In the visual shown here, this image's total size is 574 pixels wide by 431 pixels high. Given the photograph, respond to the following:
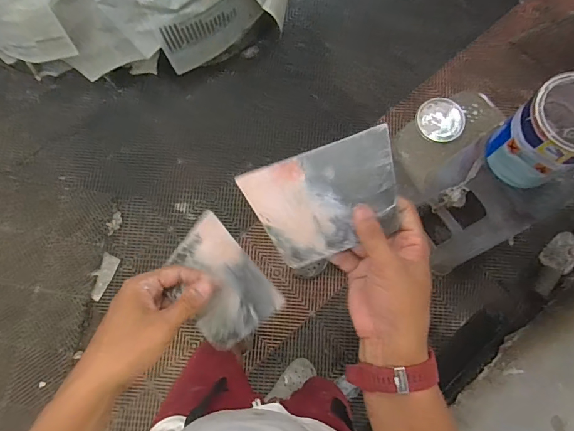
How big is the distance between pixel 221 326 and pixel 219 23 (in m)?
1.254

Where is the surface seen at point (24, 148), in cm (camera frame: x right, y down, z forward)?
(-107.6, -27.2, 158.8)

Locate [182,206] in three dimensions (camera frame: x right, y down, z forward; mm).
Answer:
(-418, -35, 1542)

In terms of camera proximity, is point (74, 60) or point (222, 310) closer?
point (222, 310)

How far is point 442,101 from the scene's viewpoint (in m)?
1.264

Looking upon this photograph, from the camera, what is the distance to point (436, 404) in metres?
0.327

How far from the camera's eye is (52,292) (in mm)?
1396

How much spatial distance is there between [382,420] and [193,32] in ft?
4.451

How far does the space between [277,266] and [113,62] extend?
93.8 centimetres

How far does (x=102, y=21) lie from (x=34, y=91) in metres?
0.593

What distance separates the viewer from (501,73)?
1.628 meters

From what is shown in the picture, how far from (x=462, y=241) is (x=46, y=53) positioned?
57.71 inches

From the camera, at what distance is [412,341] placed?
0.329 m

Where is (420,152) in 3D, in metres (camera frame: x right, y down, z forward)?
(0.439, -0.204, 1.276)

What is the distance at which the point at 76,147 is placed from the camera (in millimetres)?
1542

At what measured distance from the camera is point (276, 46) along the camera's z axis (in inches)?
64.84

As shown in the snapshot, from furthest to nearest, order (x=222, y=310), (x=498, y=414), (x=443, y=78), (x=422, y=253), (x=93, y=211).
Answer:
(x=443, y=78) → (x=93, y=211) → (x=498, y=414) → (x=222, y=310) → (x=422, y=253)

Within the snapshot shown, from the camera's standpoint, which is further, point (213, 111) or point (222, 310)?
point (213, 111)

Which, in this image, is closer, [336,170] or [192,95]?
[336,170]

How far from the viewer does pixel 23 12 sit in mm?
1185

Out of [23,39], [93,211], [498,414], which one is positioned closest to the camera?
[498,414]

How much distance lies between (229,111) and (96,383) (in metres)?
1.493

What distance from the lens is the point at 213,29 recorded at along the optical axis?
1.387 meters
